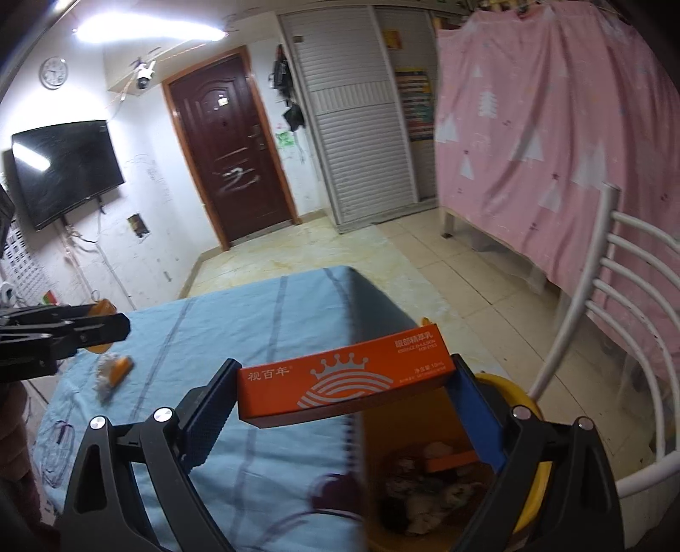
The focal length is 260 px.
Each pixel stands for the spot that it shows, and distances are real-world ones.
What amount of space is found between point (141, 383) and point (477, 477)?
0.517 m

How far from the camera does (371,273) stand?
164.6 cm

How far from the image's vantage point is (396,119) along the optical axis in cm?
175.7

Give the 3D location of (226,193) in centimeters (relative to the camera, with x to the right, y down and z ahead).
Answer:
(-116.7, -98.3, 235.2)

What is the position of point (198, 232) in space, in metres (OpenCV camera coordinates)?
(-1.521, -0.617, 2.445)

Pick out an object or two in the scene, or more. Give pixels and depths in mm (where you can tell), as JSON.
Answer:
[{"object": "yellow trash bin", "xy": [539, 485]}, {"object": "pink sheet", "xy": [553, 149]}, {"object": "dark door", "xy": [230, 149], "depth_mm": 2122}, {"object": "wall TV", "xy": [64, 170]}, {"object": "long orange carton", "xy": [344, 382], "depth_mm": 97}, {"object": "cloth", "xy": [113, 370]}]

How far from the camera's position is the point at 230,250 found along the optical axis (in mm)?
2592

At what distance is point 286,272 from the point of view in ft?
6.300

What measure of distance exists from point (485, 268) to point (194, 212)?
2.655 m

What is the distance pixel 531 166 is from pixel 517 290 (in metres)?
0.673

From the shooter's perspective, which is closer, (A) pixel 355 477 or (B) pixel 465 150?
(A) pixel 355 477

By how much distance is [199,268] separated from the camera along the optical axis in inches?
95.93

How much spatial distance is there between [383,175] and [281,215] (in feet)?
3.847

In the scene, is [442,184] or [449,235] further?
[449,235]

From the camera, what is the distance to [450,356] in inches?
3.91

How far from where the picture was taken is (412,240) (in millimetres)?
1865

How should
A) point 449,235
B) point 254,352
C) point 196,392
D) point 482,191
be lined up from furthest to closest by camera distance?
point 449,235 → point 482,191 → point 254,352 → point 196,392

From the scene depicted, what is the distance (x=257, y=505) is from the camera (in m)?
0.120
